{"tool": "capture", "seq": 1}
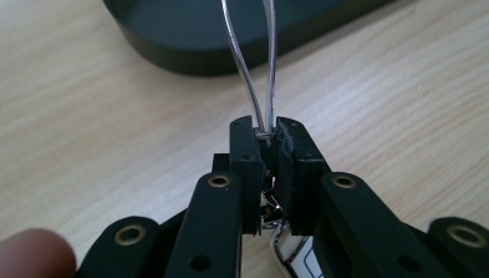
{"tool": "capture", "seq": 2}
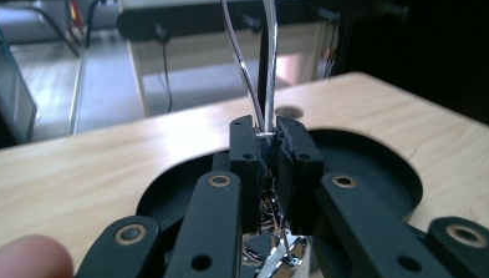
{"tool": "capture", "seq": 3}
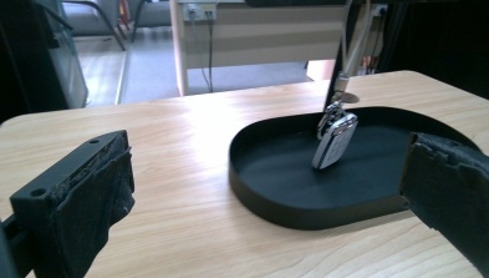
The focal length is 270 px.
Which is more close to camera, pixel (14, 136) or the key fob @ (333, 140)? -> The key fob @ (333, 140).
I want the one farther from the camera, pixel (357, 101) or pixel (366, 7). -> Pixel (357, 101).
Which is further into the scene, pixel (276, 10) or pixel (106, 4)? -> Pixel (106, 4).
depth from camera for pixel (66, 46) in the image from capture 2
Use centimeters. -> ~284.0 cm.
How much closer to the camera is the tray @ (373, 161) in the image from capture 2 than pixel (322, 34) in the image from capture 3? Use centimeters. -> 129.7 cm.
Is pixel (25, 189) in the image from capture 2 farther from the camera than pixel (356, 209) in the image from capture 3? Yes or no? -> Yes.
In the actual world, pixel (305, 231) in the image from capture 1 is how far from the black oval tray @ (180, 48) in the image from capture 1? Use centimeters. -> ~11.7 cm.
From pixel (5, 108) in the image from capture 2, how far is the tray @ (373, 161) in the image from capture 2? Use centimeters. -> ~148.5 cm.
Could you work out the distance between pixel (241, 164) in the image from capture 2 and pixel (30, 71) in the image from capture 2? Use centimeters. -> ~300.2 cm.
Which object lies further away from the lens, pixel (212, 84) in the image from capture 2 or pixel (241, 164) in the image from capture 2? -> Pixel (212, 84) in the image from capture 2.
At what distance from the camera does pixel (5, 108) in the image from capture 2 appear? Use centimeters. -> ~116.5 cm.
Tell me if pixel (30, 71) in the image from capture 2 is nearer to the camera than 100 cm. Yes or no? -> No.
